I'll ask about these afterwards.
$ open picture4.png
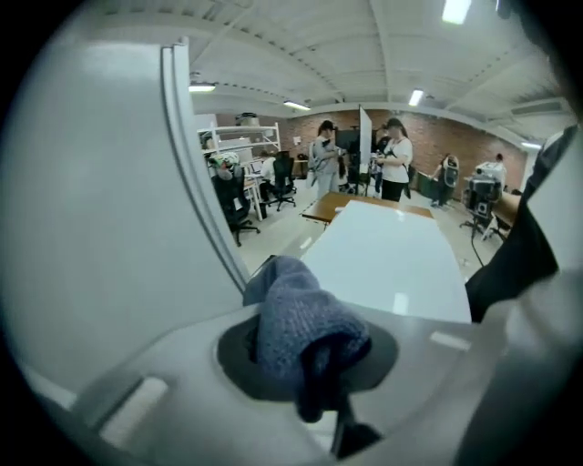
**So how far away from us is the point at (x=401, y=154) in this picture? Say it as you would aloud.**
One hundred twenty-nine centimetres

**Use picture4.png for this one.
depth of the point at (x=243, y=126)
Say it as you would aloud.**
Two hundred sixty-six centimetres

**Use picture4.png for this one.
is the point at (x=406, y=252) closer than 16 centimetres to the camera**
No

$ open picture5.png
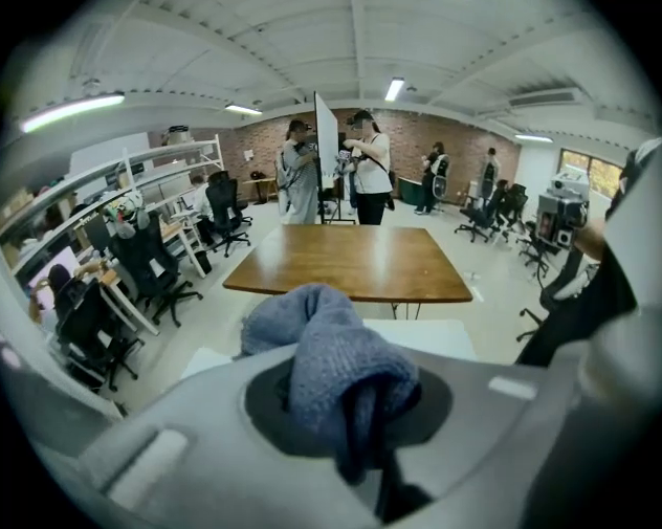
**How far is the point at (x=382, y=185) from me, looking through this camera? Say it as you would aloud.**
One hundred thirty-four centimetres

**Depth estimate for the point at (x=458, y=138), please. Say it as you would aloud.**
Two hundred seventy-one centimetres

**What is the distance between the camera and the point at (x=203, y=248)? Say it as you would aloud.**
Two hundred eight centimetres

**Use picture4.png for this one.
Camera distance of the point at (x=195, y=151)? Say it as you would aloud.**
Twenty-two centimetres

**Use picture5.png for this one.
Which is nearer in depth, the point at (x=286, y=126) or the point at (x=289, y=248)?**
The point at (x=289, y=248)

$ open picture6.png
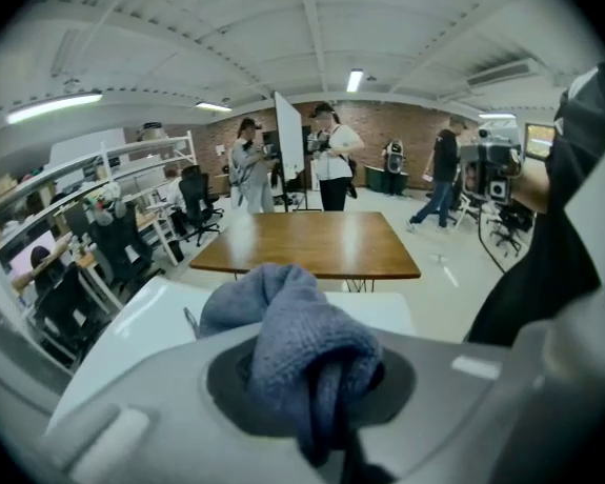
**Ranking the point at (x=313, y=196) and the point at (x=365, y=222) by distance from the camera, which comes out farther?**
The point at (x=313, y=196)

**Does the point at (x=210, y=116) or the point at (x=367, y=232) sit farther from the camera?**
The point at (x=210, y=116)

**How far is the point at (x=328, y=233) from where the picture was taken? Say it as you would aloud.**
Eighty centimetres

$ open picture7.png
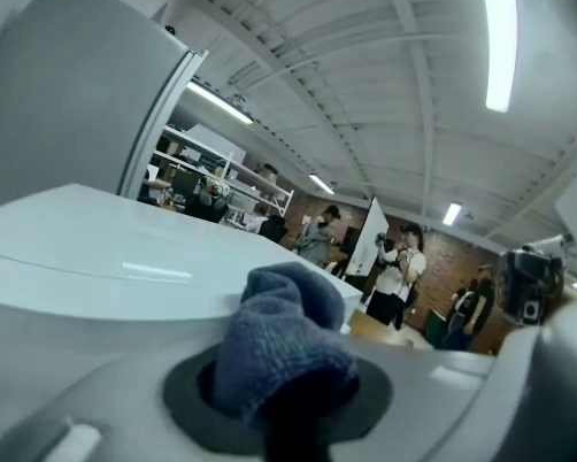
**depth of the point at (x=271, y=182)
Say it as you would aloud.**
Three hundred eighty-seven centimetres

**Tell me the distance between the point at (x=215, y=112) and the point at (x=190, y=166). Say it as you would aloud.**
One hundred thirty-one centimetres

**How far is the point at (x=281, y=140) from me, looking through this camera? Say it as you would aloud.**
Three hundred seventy-nine centimetres

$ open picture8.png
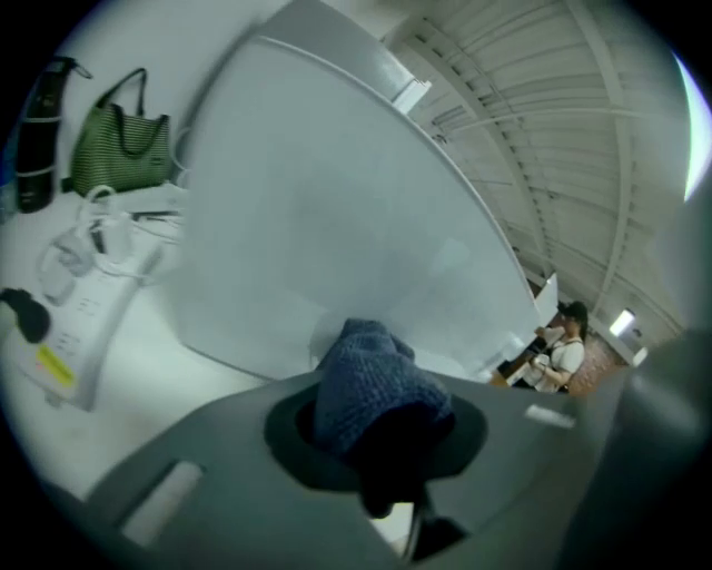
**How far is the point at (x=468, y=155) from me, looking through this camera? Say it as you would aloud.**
Two hundred ten centimetres

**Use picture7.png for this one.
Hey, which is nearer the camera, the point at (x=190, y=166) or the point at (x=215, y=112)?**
The point at (x=190, y=166)

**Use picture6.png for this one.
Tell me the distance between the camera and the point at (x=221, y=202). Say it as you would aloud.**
Four hundred four centimetres

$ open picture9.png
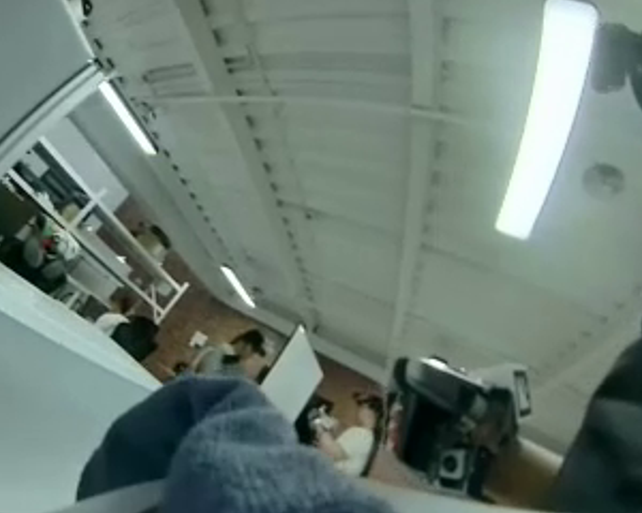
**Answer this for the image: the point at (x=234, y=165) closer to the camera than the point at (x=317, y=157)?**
No

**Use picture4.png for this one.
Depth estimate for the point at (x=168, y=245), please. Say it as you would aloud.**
Twenty-one centimetres

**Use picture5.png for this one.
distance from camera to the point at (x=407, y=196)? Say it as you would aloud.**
Three hundred fifty-six centimetres

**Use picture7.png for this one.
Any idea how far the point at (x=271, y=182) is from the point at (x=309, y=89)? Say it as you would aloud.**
Two hundred sixteen centimetres

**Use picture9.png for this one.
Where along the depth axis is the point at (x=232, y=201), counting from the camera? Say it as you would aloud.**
Three hundred seventy-seven centimetres

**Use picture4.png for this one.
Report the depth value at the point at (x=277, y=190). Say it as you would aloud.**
Two hundred sixty-one centimetres

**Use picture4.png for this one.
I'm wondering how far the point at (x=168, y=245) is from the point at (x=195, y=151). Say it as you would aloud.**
Nineteen centimetres

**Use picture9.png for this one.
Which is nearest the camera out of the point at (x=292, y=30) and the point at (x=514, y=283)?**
The point at (x=292, y=30)

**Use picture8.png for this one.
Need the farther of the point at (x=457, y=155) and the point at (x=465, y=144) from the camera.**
The point at (x=457, y=155)

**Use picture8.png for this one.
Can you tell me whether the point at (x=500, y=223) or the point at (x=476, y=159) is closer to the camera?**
The point at (x=476, y=159)

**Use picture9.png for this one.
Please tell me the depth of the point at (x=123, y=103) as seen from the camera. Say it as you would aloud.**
Two hundred thirty-six centimetres

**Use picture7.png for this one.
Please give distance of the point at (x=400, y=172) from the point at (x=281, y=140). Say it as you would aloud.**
Two hundred sixty-one centimetres

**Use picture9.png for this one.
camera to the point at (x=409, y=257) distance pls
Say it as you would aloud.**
Two hundred seventy-three centimetres

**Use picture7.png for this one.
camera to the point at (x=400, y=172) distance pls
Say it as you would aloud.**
Three hundred nine centimetres

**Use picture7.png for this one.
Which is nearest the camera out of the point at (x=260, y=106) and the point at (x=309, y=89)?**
The point at (x=309, y=89)

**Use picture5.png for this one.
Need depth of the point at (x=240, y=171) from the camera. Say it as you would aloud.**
Four hundred fifteen centimetres

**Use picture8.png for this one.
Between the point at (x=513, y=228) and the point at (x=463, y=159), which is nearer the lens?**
The point at (x=463, y=159)

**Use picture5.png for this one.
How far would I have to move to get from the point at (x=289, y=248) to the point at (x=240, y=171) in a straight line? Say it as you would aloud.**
Five hundred fifteen centimetres

